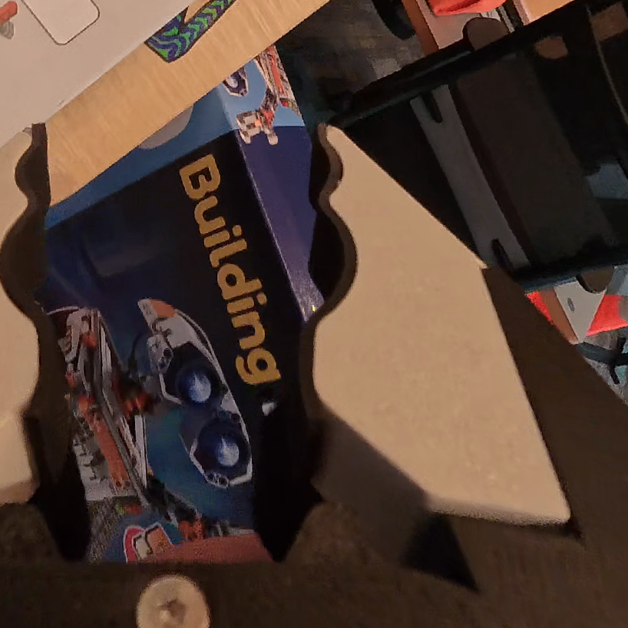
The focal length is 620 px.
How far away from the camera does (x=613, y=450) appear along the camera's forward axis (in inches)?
3.12

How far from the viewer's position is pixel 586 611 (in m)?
0.07

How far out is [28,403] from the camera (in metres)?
0.07

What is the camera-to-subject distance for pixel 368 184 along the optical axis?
0.11 m

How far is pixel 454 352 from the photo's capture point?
86 millimetres

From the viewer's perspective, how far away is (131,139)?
20.8cm

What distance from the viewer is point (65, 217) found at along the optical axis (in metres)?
0.27

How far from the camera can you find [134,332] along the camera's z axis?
26.9cm
